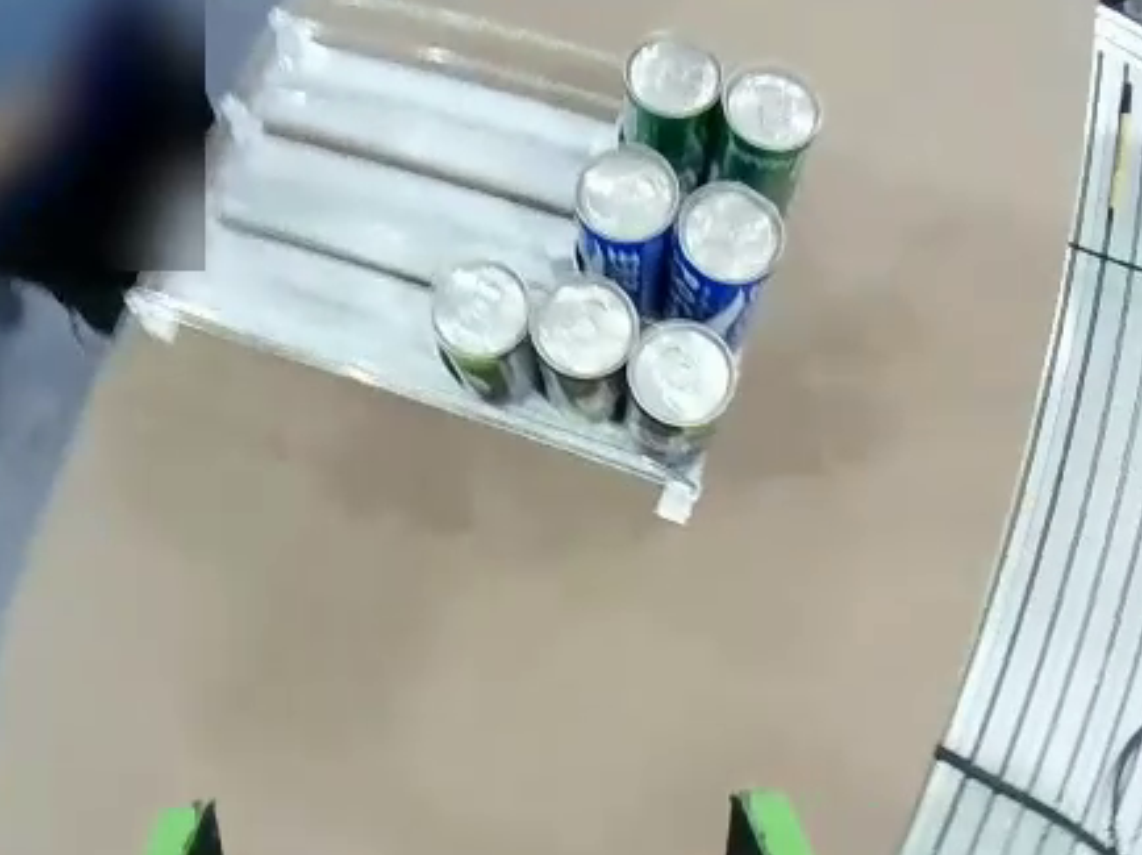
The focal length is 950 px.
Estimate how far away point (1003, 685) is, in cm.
63.8
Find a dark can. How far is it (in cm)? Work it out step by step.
Pixel: (588, 317)
Endpoints: (533, 334), (628, 356)
Apparent size = √((628 - 533)² + (356 - 334)²) = 98 px
True size ≈ 4.7 cm
Distance from the camera = focal length · true size / apparent size = 950 · 4.7 / 98 = 45.6 cm
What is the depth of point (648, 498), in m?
0.559
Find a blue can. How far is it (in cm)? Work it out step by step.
Pixel: (627, 185)
Endpoints: (581, 224), (669, 236)
Apparent size = √((669 - 581)² + (236 - 224)²) = 89 px
True size ≈ 4.3 cm
Distance from the camera = focal length · true size / apparent size = 950 · 4.3 / 89 = 45.9 cm
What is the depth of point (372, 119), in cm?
60.4
